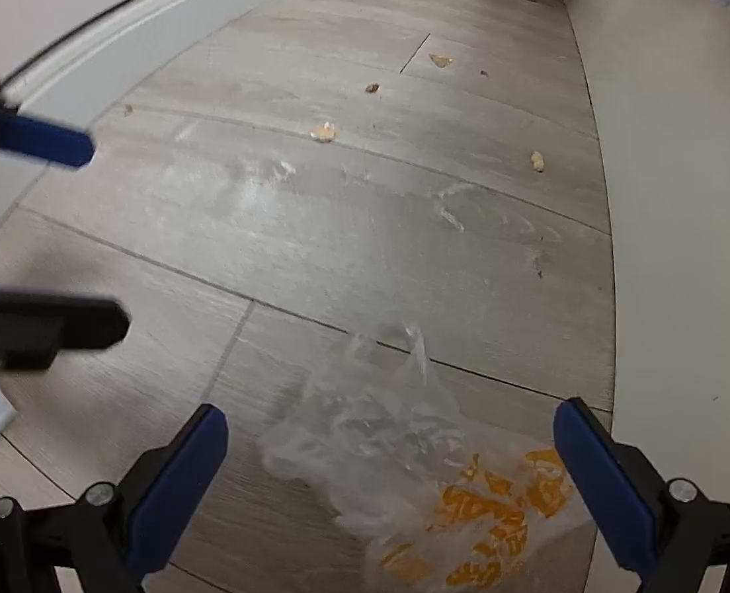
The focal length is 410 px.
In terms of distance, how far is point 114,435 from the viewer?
21.9 cm

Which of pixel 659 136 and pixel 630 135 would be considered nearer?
pixel 659 136

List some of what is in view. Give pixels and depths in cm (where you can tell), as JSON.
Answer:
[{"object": "crumpled clear plastic bag", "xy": [485, 521]}, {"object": "floor", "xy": [323, 131], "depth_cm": 39.3}]

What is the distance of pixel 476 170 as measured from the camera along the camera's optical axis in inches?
14.89

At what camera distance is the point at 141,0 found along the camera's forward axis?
390 mm

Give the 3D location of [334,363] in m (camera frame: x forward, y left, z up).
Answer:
(0.261, 0.020, -0.043)

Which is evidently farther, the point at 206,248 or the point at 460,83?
the point at 460,83

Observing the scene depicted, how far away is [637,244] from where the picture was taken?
0.289 m

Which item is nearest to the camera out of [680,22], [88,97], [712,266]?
[712,266]

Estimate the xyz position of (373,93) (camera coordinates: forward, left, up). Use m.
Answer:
(0.441, -0.007, 0.241)

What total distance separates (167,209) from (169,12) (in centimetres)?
37.9

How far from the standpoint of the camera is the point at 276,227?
1.048ft

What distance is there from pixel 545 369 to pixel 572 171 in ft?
0.843

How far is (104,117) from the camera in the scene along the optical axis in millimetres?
407

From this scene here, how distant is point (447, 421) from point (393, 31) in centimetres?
61.2

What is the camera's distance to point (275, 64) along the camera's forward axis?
47.5 cm

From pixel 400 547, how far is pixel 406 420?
8.0 centimetres

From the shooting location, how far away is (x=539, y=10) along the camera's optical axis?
80.0cm
